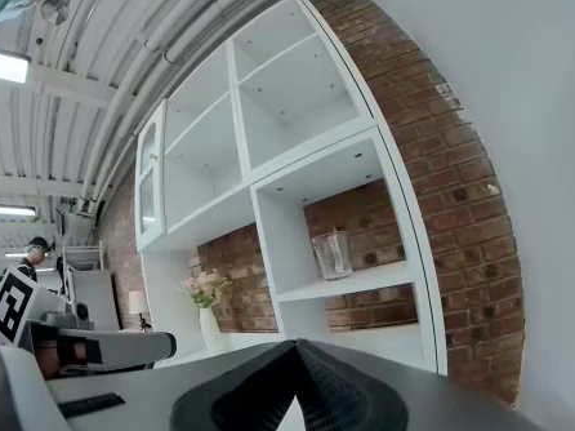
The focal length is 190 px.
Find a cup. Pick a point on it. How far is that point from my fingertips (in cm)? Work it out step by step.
Where the fingertips would meet: pixel (284, 336), depth ≈ 10.7 cm
Cup: pixel (333, 256), depth ≈ 39.6 cm
Ahead = object depth - fingertip depth = 39.6 - 10.7 = 28.9 cm
Right of the fingertips ≈ 8.4 cm
Down from the fingertips ≈ -2.9 cm
Distance = sqrt(ahead^2 + right^2 + down^2) = sqrt(28.9^2 + 8.4^2 + (-2.9)^2) = 30.2 cm
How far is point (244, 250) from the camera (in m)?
0.853
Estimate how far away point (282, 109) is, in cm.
58.8
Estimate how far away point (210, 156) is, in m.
0.755
